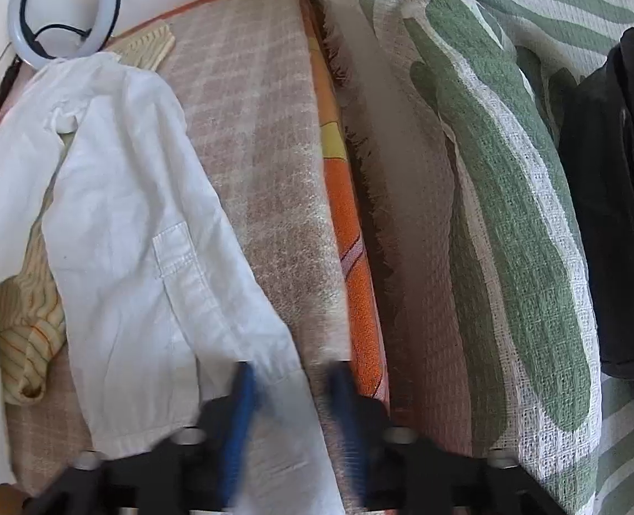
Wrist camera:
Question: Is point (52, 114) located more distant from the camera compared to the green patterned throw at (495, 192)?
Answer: yep

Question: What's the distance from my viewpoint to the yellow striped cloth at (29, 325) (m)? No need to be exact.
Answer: 0.14 meters

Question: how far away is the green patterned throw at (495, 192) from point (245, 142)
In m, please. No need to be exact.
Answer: 0.13 meters

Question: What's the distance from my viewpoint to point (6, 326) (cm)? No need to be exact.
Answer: 14 centimeters

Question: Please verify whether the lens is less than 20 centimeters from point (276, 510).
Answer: yep

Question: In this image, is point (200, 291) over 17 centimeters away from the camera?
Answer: nope

